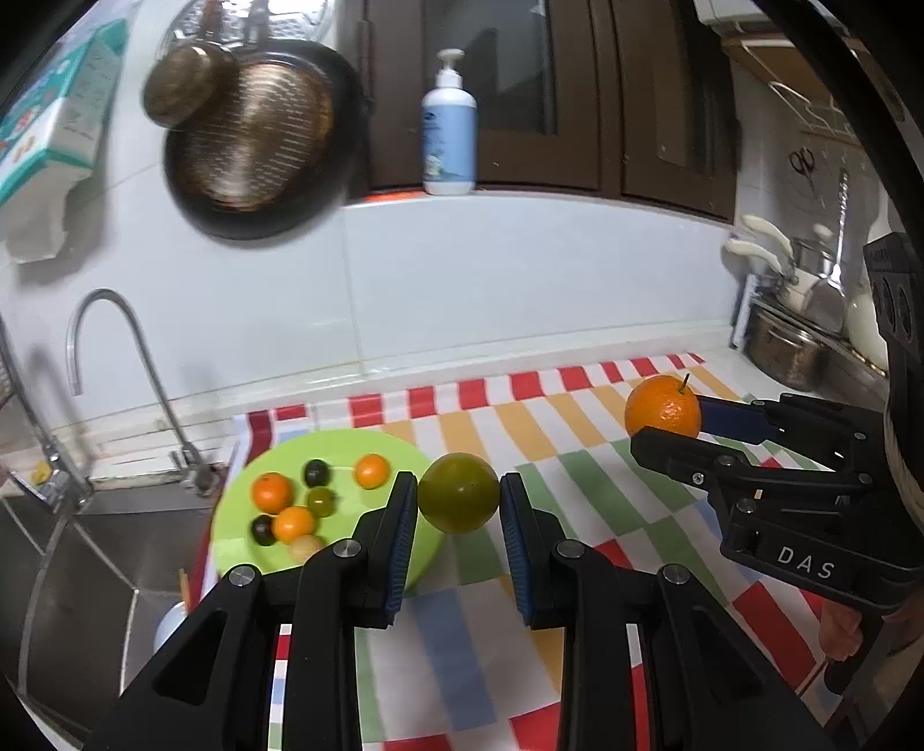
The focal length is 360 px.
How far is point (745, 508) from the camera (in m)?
0.077
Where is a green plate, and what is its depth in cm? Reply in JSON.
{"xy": [341, 449], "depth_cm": 35.8}
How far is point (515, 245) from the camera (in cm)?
40.1
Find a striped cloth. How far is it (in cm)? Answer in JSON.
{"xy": [457, 676], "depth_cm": 17.9}
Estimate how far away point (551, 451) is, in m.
0.369
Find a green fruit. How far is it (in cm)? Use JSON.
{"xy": [460, 489], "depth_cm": 11.4}
